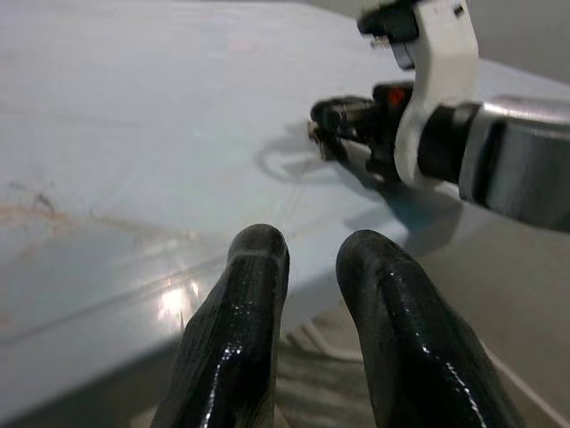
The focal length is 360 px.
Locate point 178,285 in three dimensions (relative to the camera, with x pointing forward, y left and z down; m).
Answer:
(0.171, 0.052, 0.034)

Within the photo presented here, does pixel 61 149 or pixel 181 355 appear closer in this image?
pixel 181 355

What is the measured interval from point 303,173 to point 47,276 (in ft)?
0.544

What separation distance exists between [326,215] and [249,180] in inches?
2.33

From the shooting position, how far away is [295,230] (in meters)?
0.212

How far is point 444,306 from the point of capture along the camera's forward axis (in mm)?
67

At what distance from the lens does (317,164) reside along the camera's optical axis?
0.274 meters

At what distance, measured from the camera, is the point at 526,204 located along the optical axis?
0.556 feet

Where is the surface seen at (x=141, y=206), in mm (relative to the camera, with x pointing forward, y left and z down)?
(213, 87, -4)

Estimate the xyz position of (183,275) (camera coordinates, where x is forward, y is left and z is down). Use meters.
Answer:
(0.176, 0.052, 0.030)

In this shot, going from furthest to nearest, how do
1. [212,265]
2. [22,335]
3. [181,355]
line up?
[212,265] > [22,335] > [181,355]

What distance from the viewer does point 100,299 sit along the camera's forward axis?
160 millimetres

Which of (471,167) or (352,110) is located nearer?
(471,167)

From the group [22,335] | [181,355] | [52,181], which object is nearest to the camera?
[181,355]

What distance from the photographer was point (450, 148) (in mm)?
194

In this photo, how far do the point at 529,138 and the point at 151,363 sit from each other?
191 millimetres

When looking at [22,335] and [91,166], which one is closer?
[22,335]

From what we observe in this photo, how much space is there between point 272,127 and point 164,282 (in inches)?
7.27

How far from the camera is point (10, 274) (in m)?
0.165

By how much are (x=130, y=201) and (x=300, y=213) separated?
0.337ft

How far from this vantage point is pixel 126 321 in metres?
0.153

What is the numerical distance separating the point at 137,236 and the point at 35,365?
75 millimetres

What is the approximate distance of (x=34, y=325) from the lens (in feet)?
0.480
